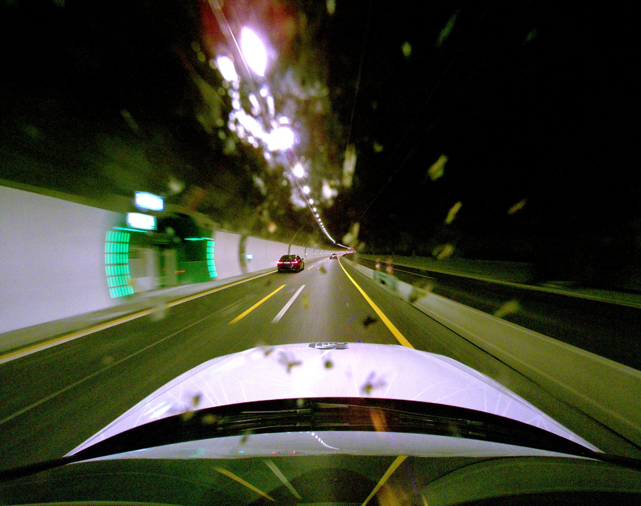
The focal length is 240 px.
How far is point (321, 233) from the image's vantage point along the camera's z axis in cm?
6389

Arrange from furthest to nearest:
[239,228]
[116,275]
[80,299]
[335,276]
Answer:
[239,228], [335,276], [116,275], [80,299]

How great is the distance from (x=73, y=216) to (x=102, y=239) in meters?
1.07

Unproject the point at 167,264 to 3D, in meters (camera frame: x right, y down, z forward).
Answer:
(-7.89, 0.64, 11.99)

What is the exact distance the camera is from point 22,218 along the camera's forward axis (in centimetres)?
540

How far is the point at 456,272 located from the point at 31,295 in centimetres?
1876

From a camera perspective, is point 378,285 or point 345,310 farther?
point 378,285

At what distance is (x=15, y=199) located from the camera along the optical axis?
17.0 feet

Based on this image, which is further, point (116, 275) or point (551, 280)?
point (551, 280)

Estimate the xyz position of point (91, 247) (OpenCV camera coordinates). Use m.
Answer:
(-6.84, -0.12, 7.02)

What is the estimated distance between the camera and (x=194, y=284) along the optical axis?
41.5 ft

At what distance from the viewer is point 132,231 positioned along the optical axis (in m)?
8.39

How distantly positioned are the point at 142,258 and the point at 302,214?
22240mm

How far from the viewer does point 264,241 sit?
80.7 feet

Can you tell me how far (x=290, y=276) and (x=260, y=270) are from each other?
7386 millimetres

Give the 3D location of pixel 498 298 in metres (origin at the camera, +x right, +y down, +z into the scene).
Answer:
(5.50, 1.48, 7.59)

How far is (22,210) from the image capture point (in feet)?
17.5

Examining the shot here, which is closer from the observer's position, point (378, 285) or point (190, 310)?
point (190, 310)

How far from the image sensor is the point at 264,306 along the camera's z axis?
23.1ft

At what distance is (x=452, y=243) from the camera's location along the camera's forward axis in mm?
19305

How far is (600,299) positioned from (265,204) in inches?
718

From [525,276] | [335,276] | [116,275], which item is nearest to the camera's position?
[116,275]

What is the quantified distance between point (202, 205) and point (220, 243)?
12.3 ft
